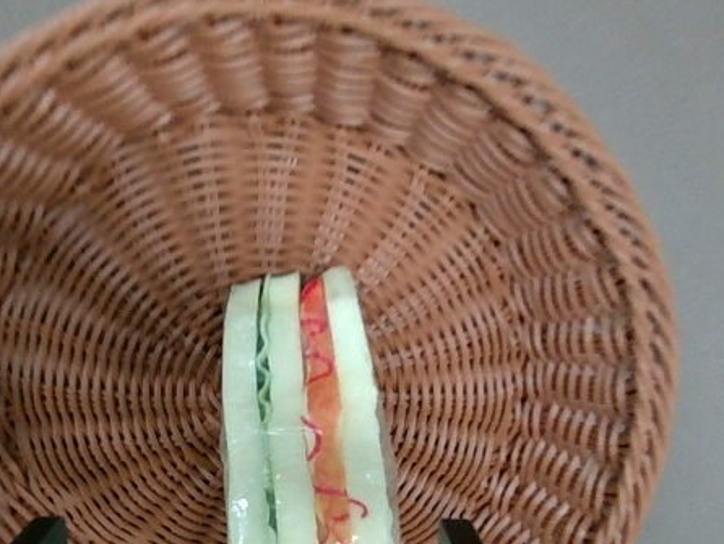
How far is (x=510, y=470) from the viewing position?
0.272m

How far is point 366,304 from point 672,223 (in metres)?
0.137

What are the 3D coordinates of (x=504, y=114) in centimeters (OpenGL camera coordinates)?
(4.5, 5.0, -21.3)

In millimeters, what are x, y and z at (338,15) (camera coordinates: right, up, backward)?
(-8, 78, -201)

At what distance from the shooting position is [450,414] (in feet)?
0.885

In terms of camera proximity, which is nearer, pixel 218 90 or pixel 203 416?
pixel 218 90

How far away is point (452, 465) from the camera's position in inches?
10.79

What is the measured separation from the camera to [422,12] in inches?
7.91

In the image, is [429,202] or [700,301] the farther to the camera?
[700,301]

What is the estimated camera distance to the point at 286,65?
220 millimetres

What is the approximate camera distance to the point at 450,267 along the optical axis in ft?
0.848

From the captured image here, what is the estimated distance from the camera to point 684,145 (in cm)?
27.8

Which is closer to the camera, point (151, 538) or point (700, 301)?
point (151, 538)

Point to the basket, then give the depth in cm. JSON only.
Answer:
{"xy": [75, 335], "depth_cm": 24.2}

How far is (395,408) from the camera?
26.5 cm

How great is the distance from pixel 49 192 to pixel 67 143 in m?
0.022

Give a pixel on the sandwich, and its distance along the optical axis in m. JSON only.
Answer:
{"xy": [309, 483], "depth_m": 0.187}

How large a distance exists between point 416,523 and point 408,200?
14.2 centimetres

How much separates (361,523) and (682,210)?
0.196m
